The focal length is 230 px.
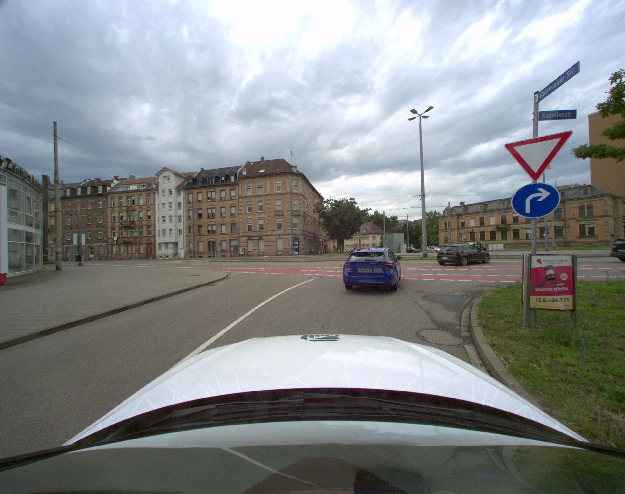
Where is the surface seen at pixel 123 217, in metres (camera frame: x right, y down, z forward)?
(-42.31, -6.02, 51.25)

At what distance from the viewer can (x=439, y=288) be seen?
789 cm

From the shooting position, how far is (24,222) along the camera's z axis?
15963 mm

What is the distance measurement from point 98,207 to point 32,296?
2395 inches

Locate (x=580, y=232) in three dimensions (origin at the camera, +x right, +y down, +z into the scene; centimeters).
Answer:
(5807, -276, 5140)

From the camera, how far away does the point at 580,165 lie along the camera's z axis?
3.67 metres

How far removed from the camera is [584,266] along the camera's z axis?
12490mm

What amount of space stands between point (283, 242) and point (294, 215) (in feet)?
17.3

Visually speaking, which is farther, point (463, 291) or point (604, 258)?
point (604, 258)

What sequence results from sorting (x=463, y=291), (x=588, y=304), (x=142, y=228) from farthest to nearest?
(x=142, y=228) > (x=463, y=291) > (x=588, y=304)

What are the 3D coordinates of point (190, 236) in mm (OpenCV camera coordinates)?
(-25798, -1783, 47774)

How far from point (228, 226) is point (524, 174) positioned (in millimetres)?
46892

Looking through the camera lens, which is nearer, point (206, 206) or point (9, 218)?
point (9, 218)

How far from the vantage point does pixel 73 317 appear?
5419mm

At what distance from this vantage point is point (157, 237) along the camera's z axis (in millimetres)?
49410

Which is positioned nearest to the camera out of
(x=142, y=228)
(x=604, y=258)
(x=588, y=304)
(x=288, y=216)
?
(x=588, y=304)

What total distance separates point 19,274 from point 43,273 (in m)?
2.60

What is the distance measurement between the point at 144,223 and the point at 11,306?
2058 inches

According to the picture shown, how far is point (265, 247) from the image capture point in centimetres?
4427

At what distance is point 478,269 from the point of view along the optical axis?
13.1 m

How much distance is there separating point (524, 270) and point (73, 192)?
82041mm

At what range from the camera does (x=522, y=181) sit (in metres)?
4.35

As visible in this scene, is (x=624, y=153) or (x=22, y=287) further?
(x=22, y=287)
